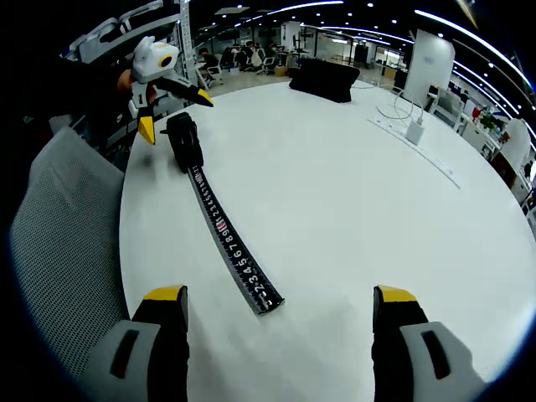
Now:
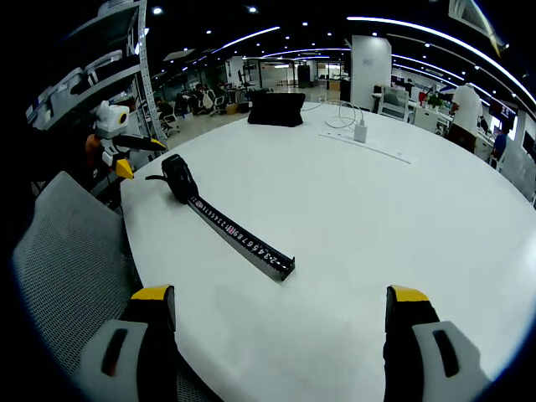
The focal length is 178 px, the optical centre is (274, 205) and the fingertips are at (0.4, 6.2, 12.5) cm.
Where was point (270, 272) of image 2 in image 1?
[252, 300]
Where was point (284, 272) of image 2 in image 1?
[268, 307]
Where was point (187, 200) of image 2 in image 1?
[187, 169]
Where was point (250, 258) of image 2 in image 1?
[234, 274]
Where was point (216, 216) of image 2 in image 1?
[211, 200]
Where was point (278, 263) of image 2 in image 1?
[264, 294]
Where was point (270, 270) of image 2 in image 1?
[251, 300]
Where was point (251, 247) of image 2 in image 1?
[238, 259]
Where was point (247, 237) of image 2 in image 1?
[236, 243]
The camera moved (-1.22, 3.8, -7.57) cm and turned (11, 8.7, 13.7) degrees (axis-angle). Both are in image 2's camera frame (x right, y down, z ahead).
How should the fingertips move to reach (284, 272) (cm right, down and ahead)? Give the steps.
In image 1: (268, 307)
Lens distortion: too large to triangulate
Estimated depth ~ 18.6 cm
Right of the camera ~ 1.0 cm
Down from the camera ~ 7.3 cm
From the fingertips = (right, down, depth) - fingertips = (1.0, 7.3, 18.6) - (0.4, 6.2, 12.5) = (0.6, 1.1, 6.1) cm
Between the fingers? no
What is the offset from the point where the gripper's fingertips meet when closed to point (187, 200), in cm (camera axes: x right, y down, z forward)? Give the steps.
In image 1: (187, 169)
Lens distortion: small
Corrected for the turn = (187, 169) rotated by (-11, -8.7, -13.7) degrees = (149, 228)
Disparity in x = 149 - 187 = -38 px
Pixels from centre = 149 - 274 = -125 px
Depth = (focal length * move right - pixels from centre * move ahead) / disparity = (178 * (-1.22) - (-125) * (-7.57)) / (-38) = (-217.16 - 946.25) / (-38) = -1163.41 / (-38) = 30.6 cm
Right of the camera ~ -16.5 cm
Down from the camera ~ -1.0 cm
From the fingertips = (right, down, depth) - fingertips = (-16.5, -1.0, 30.6) - (0.4, 6.2, 12.5) = (-16.9, -7.2, 18.1) cm
Between the fingers? no
